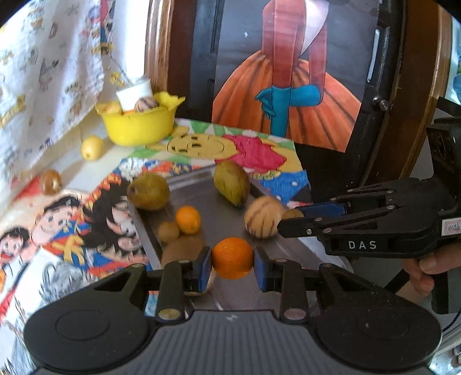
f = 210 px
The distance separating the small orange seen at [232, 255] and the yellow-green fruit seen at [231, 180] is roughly 18 cm.
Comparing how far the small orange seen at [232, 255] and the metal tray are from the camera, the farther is the metal tray.
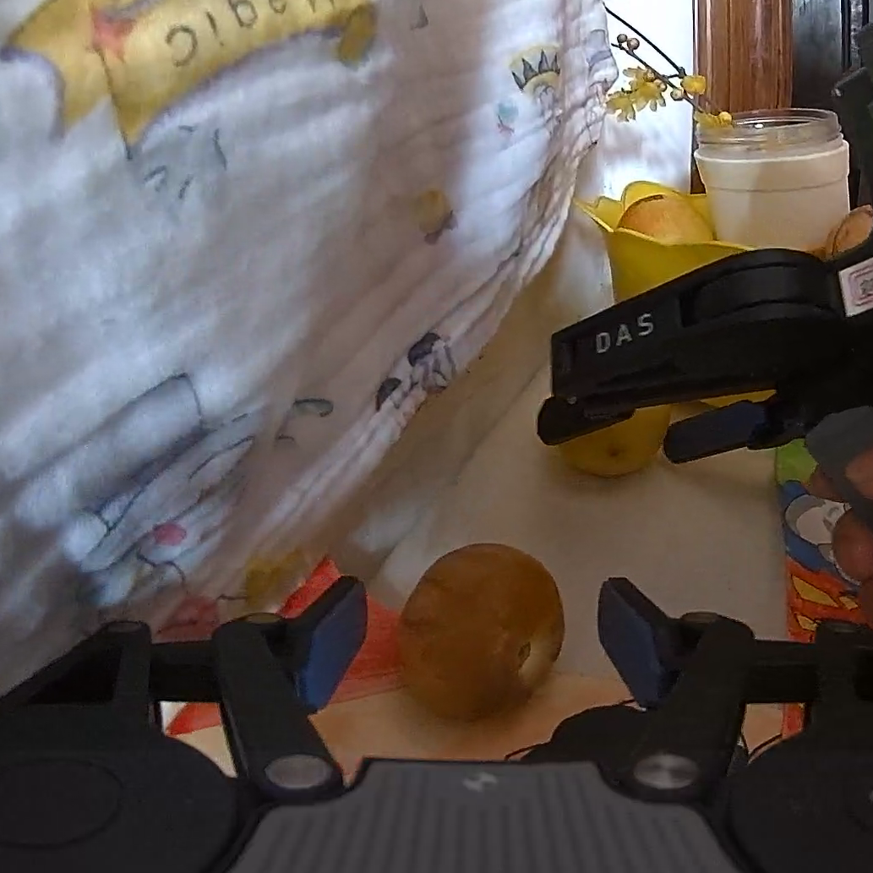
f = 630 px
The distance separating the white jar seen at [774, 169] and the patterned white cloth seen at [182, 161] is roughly 27 cm.
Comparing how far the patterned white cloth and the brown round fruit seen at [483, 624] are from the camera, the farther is the brown round fruit.
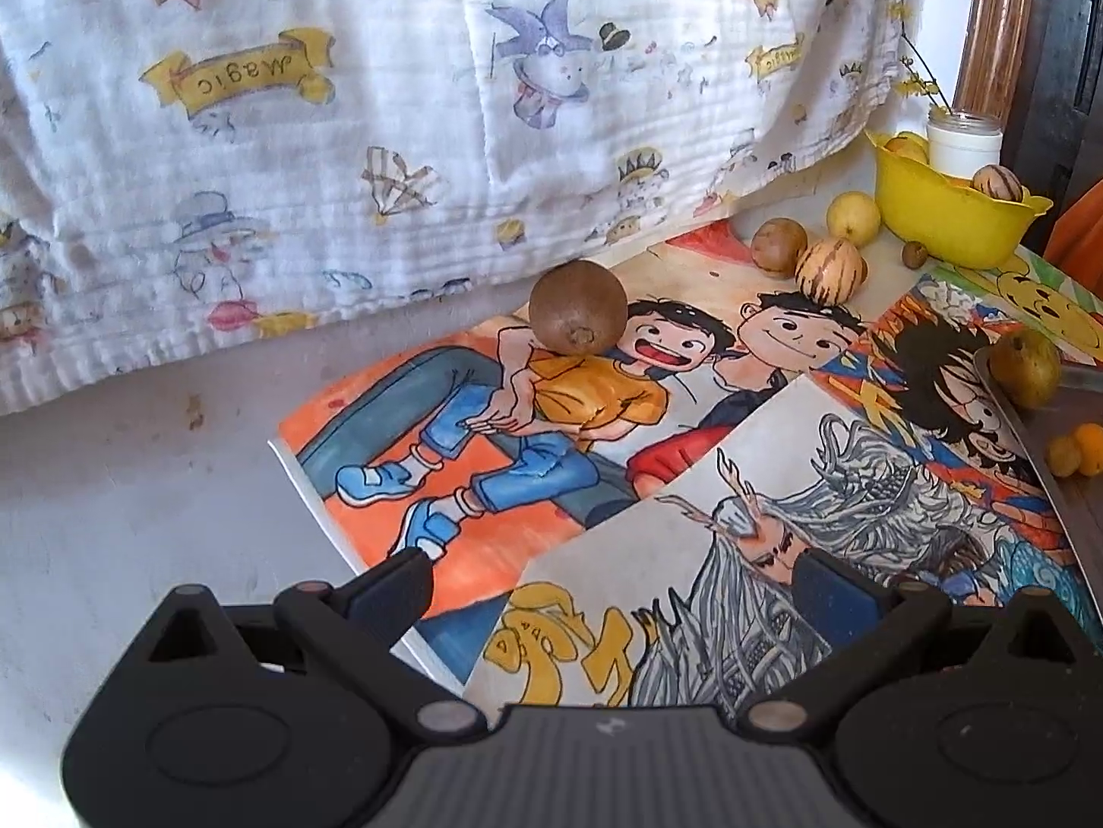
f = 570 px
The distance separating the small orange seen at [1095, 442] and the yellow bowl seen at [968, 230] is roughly 26 cm.
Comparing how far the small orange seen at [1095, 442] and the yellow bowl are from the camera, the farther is the yellow bowl.
